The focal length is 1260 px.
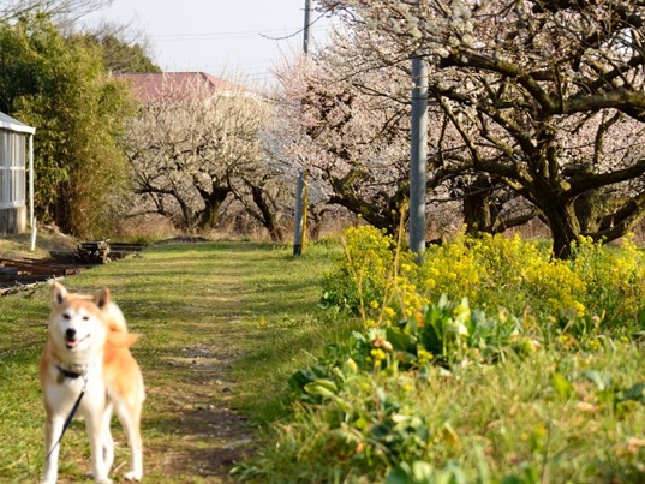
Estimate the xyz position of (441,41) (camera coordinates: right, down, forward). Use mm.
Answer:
(899, -1515, 9547)

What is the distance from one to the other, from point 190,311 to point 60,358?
9.98 meters

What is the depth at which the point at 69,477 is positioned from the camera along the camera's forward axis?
6735 millimetres

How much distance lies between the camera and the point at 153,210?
1946 inches

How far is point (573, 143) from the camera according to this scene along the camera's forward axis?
20.5 meters

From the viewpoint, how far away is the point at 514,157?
17.4 meters

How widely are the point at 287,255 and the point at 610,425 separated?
978 inches

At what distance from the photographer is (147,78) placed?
202 feet

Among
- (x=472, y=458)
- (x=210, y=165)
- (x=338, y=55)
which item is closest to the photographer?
(x=472, y=458)

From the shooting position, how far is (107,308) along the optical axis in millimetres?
6333

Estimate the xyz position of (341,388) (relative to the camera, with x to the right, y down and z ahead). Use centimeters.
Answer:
(11, 84, 721)

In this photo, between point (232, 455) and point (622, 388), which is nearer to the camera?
point (622, 388)

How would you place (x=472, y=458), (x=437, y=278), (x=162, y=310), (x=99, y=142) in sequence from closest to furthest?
(x=472, y=458)
(x=437, y=278)
(x=162, y=310)
(x=99, y=142)

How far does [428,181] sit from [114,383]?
14.6m

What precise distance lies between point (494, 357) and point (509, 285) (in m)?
4.19

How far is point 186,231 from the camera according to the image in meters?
46.2

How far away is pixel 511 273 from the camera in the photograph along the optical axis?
41.8 feet

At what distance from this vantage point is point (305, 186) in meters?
30.5

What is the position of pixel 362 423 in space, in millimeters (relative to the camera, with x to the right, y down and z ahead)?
(199, 909, 6320)

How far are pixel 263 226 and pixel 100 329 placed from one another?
4080 centimetres

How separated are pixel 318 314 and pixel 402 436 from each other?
26.9ft

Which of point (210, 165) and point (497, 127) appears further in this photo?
point (210, 165)

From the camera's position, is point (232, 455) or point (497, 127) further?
point (497, 127)
